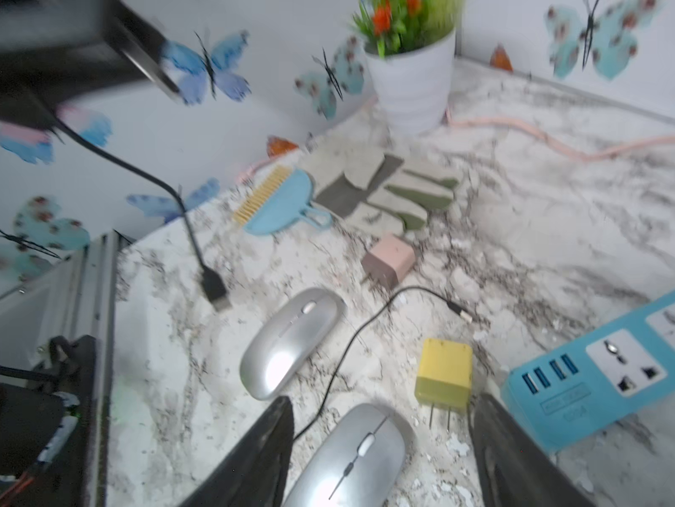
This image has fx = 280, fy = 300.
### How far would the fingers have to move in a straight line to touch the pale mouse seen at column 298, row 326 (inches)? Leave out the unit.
7.6

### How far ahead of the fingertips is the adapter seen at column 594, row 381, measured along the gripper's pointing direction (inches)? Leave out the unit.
2.9

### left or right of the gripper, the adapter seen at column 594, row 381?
right

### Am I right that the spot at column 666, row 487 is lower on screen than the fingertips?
yes

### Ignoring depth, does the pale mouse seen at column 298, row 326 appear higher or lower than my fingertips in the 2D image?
higher

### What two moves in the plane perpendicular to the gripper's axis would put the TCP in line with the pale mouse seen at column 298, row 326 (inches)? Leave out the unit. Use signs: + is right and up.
-3.0, -3.7

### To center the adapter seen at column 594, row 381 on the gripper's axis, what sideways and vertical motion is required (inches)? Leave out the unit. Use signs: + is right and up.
5.7, -2.7

